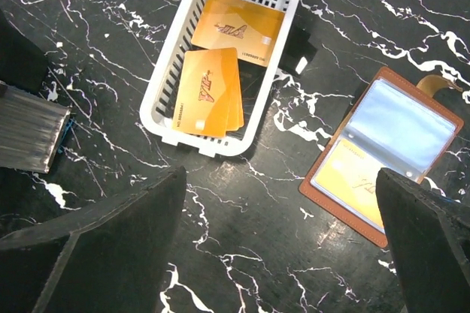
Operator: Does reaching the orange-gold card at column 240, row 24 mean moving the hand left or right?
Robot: left
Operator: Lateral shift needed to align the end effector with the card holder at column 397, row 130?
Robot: 11.7 cm right
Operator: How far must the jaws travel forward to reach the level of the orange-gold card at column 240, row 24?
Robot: ~23.0 cm
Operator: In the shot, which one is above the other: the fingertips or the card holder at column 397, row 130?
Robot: the card holder at column 397, row 130
